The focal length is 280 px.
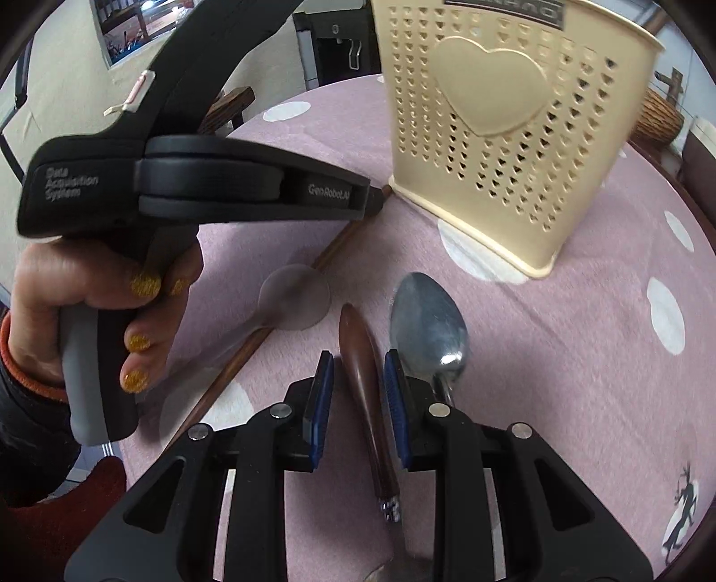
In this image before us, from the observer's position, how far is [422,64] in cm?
10.0

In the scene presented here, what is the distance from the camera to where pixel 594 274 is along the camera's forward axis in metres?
0.142

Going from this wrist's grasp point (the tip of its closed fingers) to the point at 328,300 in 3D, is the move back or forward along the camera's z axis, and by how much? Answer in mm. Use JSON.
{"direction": "forward", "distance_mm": 23}

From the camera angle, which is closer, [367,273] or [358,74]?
[367,273]

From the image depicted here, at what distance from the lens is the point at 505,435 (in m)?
0.063

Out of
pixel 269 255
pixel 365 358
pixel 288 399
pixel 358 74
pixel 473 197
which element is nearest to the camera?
pixel 288 399

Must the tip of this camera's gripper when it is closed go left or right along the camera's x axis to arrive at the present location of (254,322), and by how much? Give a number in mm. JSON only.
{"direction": "left", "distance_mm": 60}

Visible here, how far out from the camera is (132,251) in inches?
2.77

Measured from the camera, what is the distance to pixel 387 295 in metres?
0.150

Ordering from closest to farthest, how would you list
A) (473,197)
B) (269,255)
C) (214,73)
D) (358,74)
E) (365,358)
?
(214,73), (365,358), (473,197), (269,255), (358,74)

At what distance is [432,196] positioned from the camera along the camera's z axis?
0.565 feet

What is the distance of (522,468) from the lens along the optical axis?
0.161 feet

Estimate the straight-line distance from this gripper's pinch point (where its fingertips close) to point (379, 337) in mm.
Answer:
18

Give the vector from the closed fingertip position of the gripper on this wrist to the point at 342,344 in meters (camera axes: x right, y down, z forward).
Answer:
(-0.009, -0.010, 0.001)

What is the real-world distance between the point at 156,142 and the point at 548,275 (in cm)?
19.9

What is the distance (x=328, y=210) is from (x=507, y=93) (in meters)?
0.094

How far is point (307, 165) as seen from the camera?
7.1 centimetres

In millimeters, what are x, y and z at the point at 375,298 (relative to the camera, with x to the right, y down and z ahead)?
(9, 5, 150)

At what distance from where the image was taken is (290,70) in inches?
28.02

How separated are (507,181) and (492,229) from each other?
0.121 feet

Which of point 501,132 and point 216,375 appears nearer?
point 501,132

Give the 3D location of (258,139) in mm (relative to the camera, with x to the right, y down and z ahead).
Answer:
(-118, -176, 275)

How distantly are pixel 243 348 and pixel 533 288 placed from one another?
0.172 metres

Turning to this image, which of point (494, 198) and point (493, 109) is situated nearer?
point (493, 109)

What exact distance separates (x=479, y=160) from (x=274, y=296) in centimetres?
13.7

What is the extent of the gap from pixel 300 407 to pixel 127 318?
0.076 meters

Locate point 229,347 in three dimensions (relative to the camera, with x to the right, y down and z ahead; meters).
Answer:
(-0.073, 0.033, 0.141)
